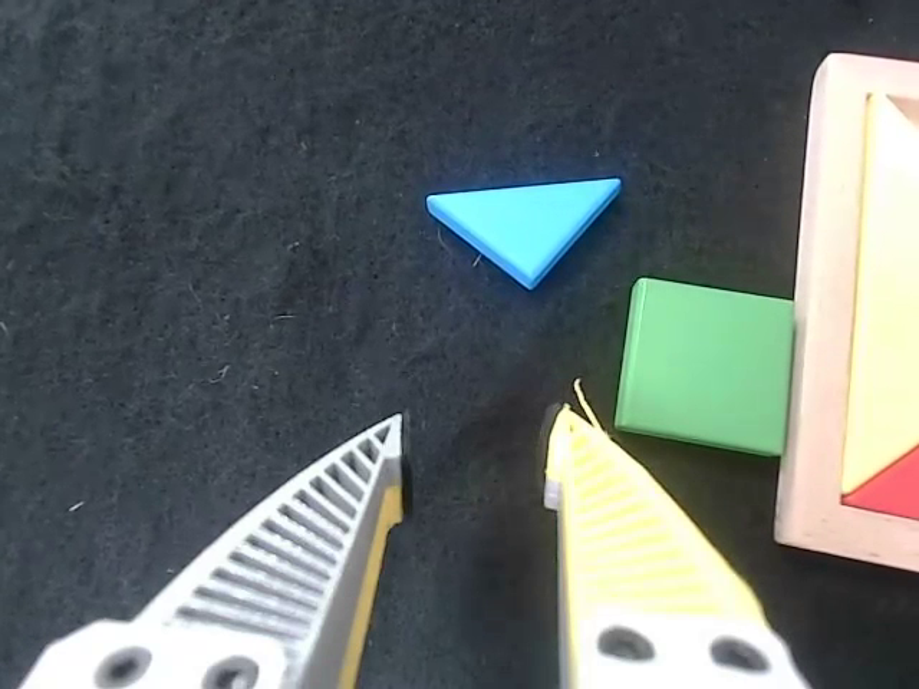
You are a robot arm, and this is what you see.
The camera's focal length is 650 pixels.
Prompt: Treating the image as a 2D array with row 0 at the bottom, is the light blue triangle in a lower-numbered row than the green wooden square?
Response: No.

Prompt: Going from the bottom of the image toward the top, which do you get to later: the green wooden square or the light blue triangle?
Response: The light blue triangle.

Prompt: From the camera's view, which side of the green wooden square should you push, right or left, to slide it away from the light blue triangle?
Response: Left.

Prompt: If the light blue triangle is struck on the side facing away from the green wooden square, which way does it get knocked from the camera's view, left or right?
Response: Right.

